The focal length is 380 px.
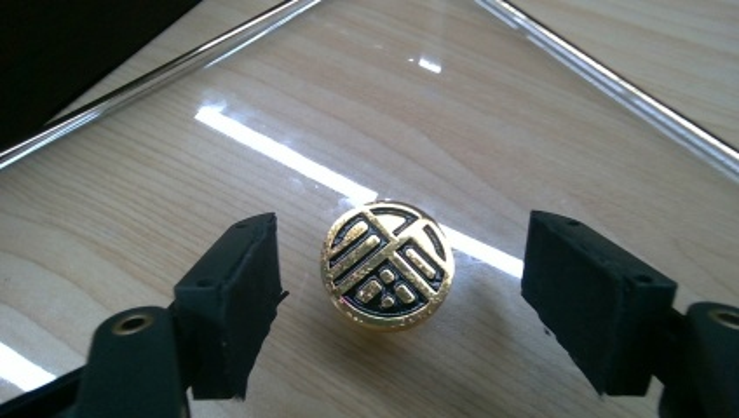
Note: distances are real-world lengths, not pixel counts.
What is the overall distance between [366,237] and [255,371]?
5.2 cm

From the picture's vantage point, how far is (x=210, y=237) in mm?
127

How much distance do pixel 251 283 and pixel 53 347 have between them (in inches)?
3.37

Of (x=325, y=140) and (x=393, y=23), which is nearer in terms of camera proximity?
(x=325, y=140)

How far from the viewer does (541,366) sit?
0.110m

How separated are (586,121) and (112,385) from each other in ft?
0.541

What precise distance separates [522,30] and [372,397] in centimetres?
16.3

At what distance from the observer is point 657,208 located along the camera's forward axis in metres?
0.131

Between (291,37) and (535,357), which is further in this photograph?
(291,37)

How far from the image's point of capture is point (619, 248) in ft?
0.240

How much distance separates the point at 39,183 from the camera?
5.38 inches

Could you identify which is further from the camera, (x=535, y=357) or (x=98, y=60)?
(x=98, y=60)

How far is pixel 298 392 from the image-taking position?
107mm

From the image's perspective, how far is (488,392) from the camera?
0.107 m

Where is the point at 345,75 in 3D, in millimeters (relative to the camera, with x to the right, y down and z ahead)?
(-10, -56, 159)

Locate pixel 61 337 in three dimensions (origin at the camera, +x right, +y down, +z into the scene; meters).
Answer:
(-0.093, 0.039, 0.114)

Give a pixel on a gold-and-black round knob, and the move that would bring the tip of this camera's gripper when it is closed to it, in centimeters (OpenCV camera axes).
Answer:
[389,263], offset (-0.3, 0.8, -1.1)

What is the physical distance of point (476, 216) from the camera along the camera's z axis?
0.130m
